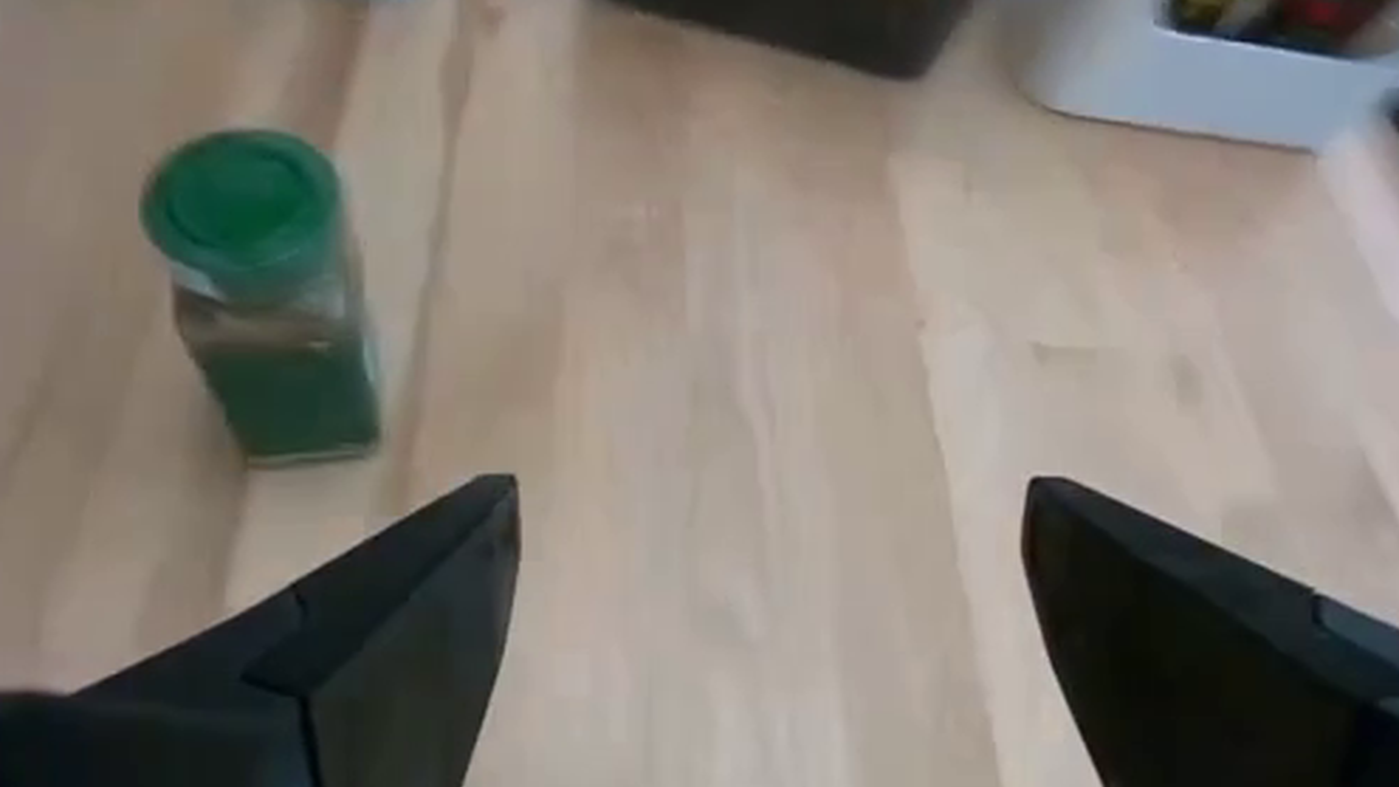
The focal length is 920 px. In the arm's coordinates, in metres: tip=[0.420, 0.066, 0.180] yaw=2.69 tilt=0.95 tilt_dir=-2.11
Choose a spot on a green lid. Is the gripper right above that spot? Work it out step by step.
Green lid: at (243, 193)
Going straight down, the gripper lands at: (646, 771)
Offset right in the image ~ -0.107 m
Offset up in the image ~ 0.104 m
Image right, in the arm's axes = (cos(yaw), sin(yaw)) = (cos(2.69), sin(2.69)) = (-0.900, 0.436)
Image up, in the arm's axes = (-sin(yaw), cos(yaw)) = (-0.436, -0.900)
Move = offset right * image right + offset up * image up = -0.107 * (-0.900, 0.436) + 0.104 * (-0.436, -0.900) = (0.051, -0.140) m
Target = tip + move = (0.420, 0.066) + (0.051, -0.140) = (0.471, -0.074) m
Length of the move = sqrt(0.051**2 + (-0.140)**2) = 0.149 m
Lined up (within 0.02 m)? 0.149 >= 0.02, so no
